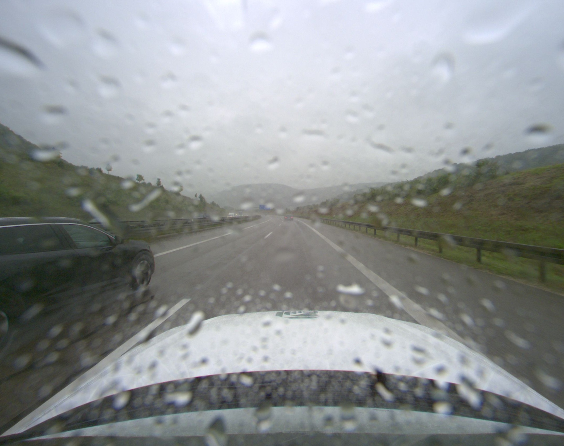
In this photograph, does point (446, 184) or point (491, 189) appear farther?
point (446, 184)

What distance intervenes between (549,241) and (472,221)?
17.8 feet

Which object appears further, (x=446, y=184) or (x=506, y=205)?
(x=446, y=184)

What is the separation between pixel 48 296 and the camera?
134 inches

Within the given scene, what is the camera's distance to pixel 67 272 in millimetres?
3777

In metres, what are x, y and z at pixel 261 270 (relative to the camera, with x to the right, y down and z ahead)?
(-0.52, 1.26, 7.07)

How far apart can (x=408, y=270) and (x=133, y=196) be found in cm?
6921

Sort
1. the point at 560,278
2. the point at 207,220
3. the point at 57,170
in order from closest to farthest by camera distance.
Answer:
the point at 560,278
the point at 207,220
the point at 57,170

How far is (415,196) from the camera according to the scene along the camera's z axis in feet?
90.8

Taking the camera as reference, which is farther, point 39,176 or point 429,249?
point 39,176

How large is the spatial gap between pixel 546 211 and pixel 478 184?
31.3 ft

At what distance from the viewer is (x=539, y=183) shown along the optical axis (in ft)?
42.5

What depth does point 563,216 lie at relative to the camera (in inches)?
376

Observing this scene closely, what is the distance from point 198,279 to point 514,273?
7.61m

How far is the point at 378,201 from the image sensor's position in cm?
3968

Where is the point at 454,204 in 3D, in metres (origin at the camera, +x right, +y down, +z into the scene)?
(12.62, -1.34, 18.24)

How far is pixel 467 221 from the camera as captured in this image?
555 inches

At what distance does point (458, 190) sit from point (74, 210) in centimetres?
5251

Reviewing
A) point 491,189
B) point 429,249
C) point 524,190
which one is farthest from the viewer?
point 491,189

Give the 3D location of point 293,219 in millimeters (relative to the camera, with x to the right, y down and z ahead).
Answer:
(2313, -653, 49653)

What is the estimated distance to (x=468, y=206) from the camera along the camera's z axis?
16.1 meters

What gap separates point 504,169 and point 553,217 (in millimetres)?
9919

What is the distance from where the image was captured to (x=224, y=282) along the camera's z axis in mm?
5920
